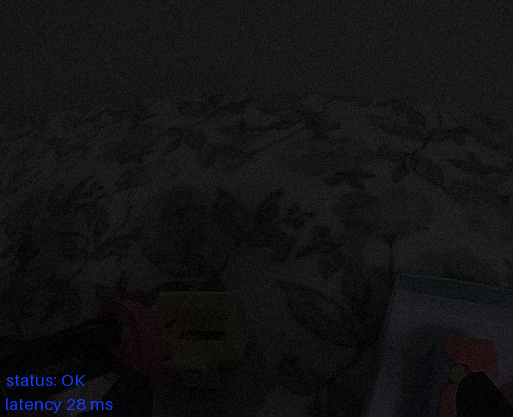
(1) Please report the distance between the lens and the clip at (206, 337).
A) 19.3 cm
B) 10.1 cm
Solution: A
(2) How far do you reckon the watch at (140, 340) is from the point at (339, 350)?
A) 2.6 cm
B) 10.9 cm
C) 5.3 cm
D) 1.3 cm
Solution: B
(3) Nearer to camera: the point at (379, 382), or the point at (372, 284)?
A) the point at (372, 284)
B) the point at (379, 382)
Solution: B
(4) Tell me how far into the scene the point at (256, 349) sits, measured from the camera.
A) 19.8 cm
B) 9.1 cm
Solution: A
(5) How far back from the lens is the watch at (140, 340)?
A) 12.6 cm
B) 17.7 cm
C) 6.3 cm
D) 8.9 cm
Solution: B
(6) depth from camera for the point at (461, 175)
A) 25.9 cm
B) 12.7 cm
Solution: A
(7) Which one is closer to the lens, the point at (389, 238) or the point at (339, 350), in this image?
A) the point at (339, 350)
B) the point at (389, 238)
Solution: A
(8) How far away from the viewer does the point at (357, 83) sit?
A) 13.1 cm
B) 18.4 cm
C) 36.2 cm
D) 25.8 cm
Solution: C
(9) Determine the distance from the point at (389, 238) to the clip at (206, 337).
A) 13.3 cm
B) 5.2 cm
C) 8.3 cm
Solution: A
